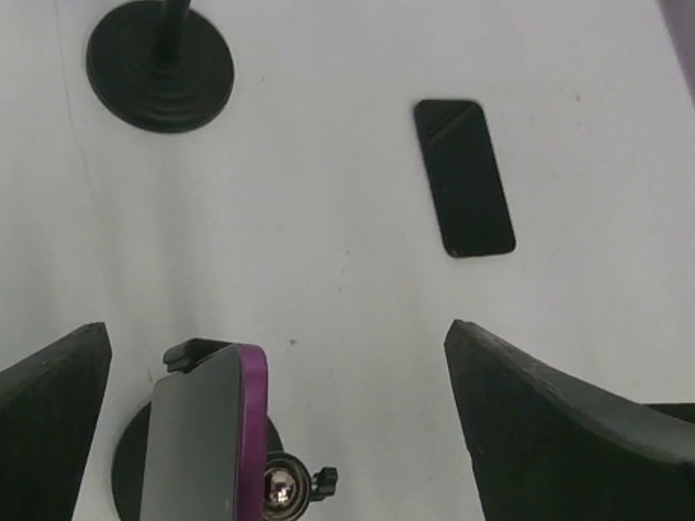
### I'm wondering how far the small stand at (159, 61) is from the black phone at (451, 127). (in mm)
They're about 263 millimetres apart.

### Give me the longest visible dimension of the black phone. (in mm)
Around 146 millimetres, longest side.

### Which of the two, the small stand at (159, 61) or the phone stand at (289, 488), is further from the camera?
The small stand is the farther one.

